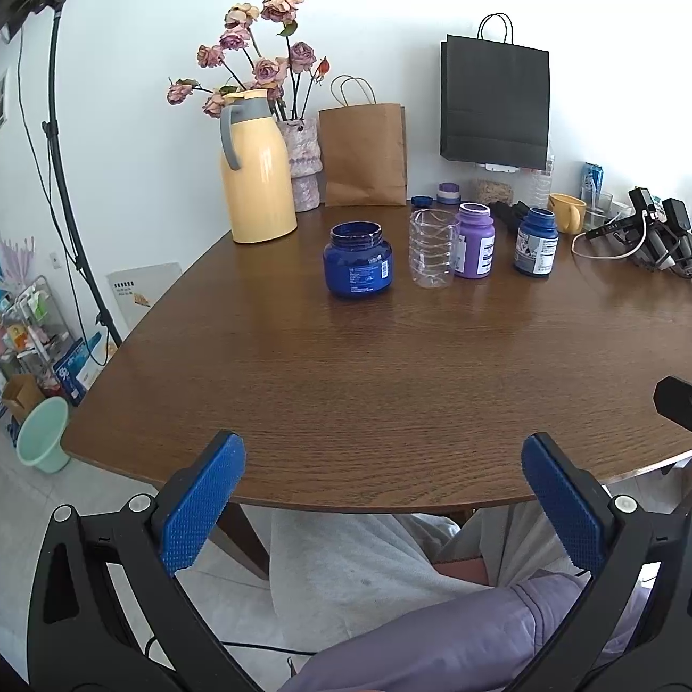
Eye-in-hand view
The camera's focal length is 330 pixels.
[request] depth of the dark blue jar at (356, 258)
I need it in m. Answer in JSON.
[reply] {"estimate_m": 0.378}
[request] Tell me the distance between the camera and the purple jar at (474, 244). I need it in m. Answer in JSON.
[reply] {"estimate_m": 0.417}
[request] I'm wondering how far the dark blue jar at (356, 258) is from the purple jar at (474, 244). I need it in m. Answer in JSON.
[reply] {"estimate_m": 0.163}
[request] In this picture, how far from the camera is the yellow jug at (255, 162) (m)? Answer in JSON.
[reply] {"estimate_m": 0.504}
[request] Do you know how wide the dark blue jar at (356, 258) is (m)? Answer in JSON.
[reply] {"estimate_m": 0.083}
